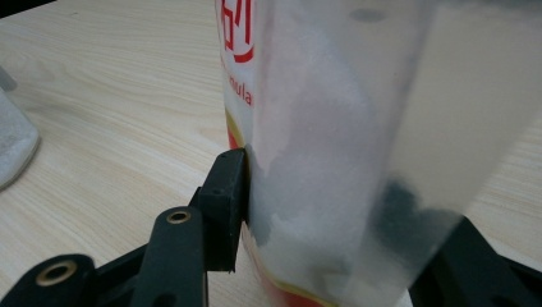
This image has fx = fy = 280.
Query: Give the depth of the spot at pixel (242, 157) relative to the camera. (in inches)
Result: 3.6 in
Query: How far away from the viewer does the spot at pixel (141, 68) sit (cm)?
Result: 29.4 cm
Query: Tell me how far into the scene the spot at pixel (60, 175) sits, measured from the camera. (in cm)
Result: 19.0 cm
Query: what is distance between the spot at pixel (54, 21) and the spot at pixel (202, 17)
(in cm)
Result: 24.1 cm
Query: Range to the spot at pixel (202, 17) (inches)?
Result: 15.5 in
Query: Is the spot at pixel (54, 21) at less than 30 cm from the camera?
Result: No
